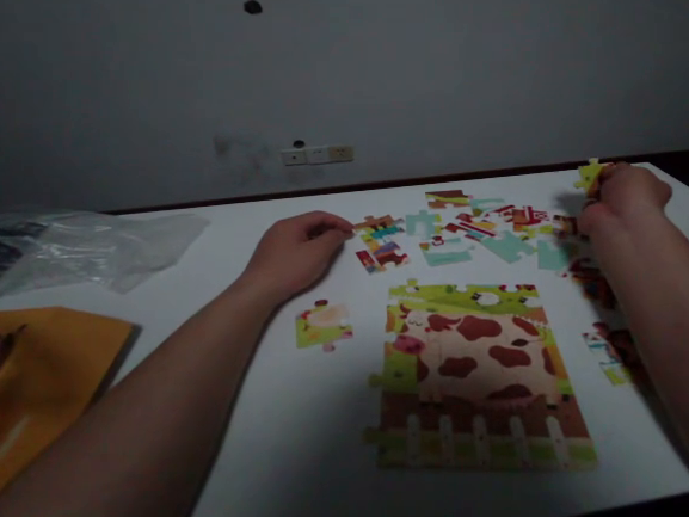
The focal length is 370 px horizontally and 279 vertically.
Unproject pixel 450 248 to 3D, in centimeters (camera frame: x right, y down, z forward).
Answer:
(12.7, -1.5, 43.1)

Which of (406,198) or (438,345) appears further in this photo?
(406,198)

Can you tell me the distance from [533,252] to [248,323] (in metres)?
0.314

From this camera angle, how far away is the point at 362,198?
50.9 cm

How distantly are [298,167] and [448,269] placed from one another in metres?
1.134

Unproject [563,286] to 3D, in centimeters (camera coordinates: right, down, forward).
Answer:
(23.0, 4.0, 37.3)

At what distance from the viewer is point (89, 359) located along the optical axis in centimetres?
36.6

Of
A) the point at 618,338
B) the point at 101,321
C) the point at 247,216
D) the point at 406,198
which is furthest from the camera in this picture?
the point at 247,216

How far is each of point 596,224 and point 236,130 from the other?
49.03 inches

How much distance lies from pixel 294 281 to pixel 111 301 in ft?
0.673

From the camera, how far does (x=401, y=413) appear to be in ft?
1.047

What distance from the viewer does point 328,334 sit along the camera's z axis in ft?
1.243

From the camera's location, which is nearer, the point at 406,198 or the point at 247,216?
the point at 406,198

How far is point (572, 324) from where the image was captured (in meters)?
0.343

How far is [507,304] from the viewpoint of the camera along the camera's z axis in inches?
14.49

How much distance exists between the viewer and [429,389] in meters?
0.328

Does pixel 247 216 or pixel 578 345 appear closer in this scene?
pixel 578 345

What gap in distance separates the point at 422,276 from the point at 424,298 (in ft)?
0.110

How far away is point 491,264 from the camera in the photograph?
40.6 centimetres

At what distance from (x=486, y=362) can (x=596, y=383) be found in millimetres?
89

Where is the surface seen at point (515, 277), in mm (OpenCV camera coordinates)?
(185, 28, 389)

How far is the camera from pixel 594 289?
0.363 metres

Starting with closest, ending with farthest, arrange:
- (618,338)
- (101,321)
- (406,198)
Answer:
1. (618,338)
2. (101,321)
3. (406,198)
